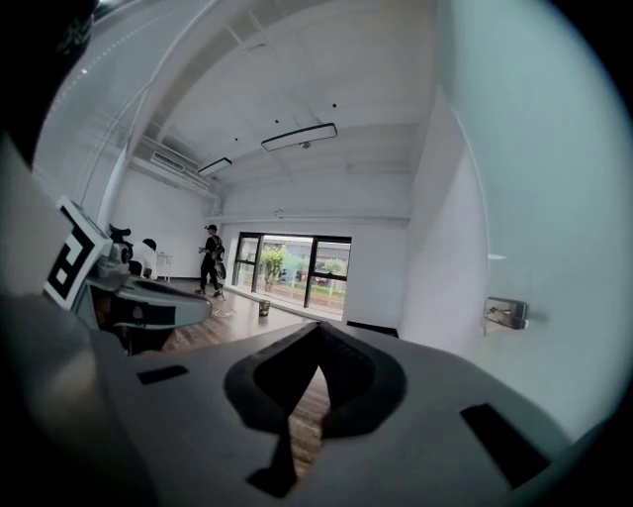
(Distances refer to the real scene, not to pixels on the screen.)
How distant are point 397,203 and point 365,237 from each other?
88.0cm

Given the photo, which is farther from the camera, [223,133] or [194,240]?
[194,240]

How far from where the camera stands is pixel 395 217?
2.304m

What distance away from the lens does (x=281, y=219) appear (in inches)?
129.93

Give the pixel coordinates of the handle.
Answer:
(506, 313)

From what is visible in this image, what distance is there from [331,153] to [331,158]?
13.7 cm

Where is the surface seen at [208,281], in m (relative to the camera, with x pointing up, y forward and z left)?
(-1.018, 4.255, 3.595)

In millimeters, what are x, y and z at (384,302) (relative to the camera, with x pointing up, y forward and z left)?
(-960, 2565, -1247)

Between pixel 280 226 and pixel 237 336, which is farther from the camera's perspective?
pixel 280 226

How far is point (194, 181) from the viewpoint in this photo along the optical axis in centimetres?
343.8

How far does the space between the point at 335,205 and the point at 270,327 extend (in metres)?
2.583

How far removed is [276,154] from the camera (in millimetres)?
2927

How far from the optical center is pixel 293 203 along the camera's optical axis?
134.50 inches

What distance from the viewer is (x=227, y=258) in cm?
423.7

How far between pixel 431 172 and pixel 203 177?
17.981 feet

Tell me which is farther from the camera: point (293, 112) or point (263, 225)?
point (263, 225)

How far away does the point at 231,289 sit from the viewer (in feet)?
13.096

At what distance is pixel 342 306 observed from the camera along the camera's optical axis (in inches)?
122.19
